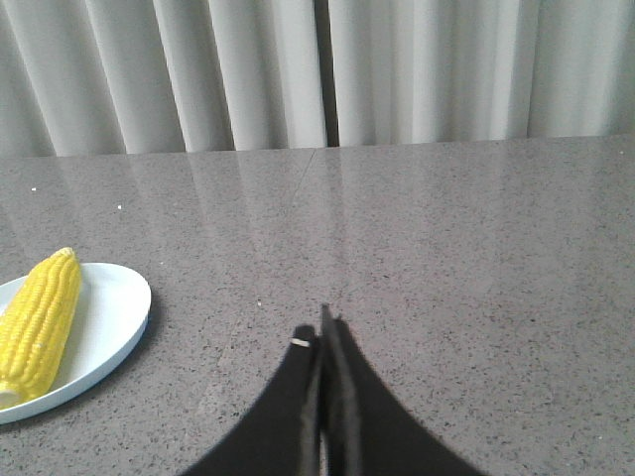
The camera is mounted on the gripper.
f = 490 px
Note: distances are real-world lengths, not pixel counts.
* **line length pixel (20, 57) to pixel (346, 353):** 90.9 centimetres
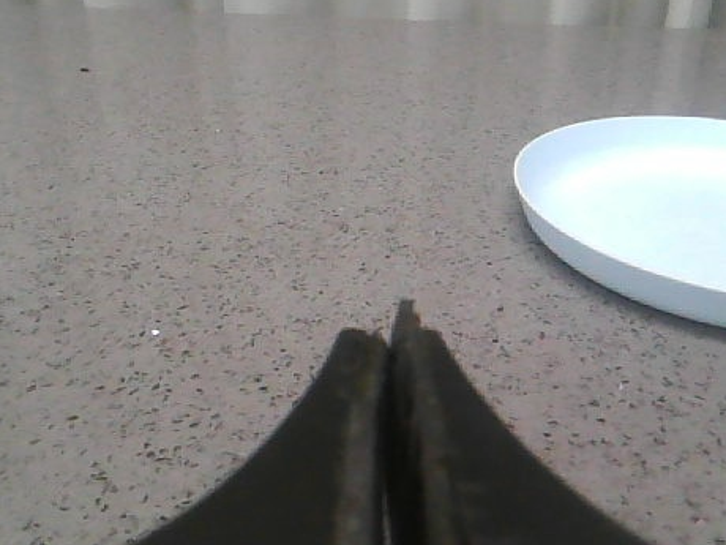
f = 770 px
* **line length pixel (10, 217) to pixel (504, 452):** 31.2 centimetres
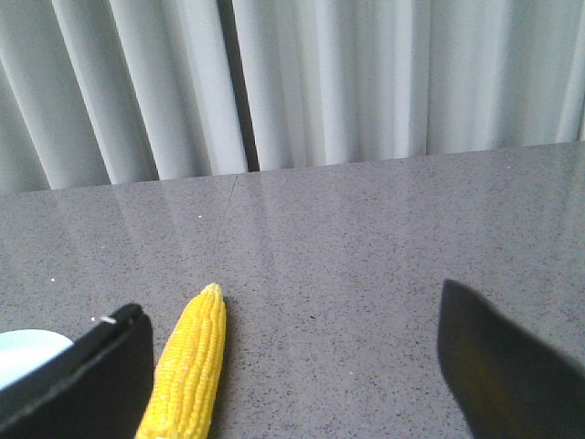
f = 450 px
* **line length pixel (403, 60) to pixel (308, 395):** 50.5 centimetres
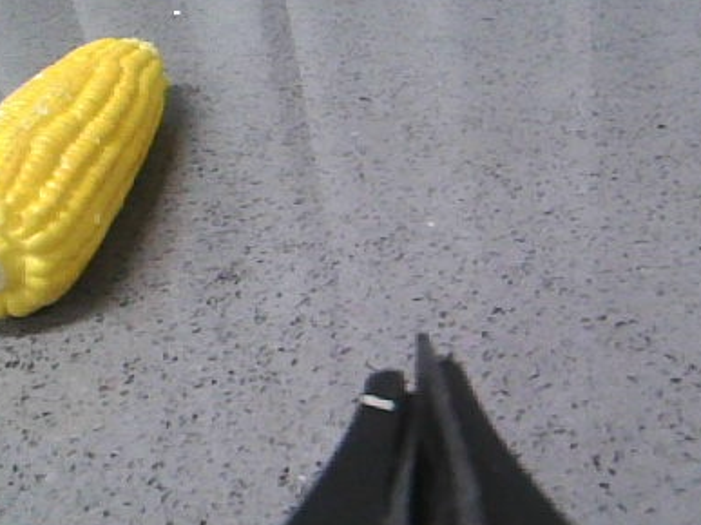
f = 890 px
* **line length pixel (491, 2) to pixel (17, 288):** 30.9 centimetres
